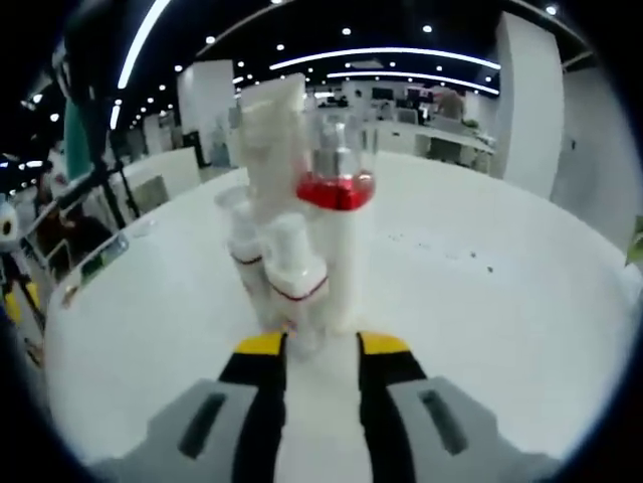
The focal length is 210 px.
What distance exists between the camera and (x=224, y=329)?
0.170 metres

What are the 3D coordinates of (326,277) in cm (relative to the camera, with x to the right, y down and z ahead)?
(0.2, 2.0, 11.5)

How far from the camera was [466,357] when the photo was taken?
5.04 inches

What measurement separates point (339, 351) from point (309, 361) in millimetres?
25

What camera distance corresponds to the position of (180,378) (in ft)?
0.399

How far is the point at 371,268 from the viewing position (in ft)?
0.759

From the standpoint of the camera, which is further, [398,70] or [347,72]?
[347,72]

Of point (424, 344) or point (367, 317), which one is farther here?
point (367, 317)

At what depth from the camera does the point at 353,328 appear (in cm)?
17.1

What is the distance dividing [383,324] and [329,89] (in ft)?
19.492

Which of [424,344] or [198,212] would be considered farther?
[198,212]

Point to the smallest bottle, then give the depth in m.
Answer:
[293, 288], 0.101 m

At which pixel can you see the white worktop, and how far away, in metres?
[482, 302], 0.172 metres

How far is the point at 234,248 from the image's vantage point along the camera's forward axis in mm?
128

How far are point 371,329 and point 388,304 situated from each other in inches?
1.32

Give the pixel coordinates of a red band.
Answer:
(337, 191)

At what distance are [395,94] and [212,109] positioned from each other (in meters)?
4.153

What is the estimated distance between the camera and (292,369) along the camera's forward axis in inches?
5.55

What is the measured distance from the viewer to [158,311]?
180 mm

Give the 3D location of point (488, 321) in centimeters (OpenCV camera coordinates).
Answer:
(16.9, 8.3, 15.1)
